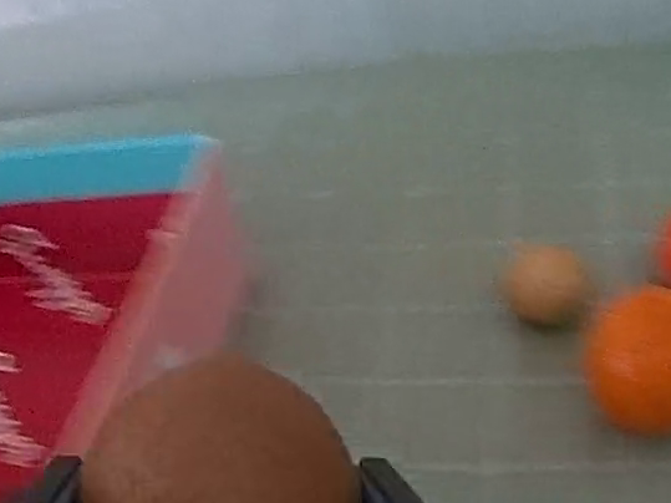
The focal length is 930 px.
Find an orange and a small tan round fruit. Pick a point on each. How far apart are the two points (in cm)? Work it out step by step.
Orange: pixel (654, 359), depth ≈ 21.8 cm
Small tan round fruit: pixel (543, 274), depth ≈ 27.0 cm
Offset in the image plane ≈ 2.4 cm
Depth offset = 27.0 - 21.8 = 5.2 cm
Distance = √(offset in the image plane² + depth offset²) = √(2.4² + 5.2²) = 5.7 cm
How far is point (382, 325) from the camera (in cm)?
30.1
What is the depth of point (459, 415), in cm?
26.2
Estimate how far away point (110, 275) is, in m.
0.356
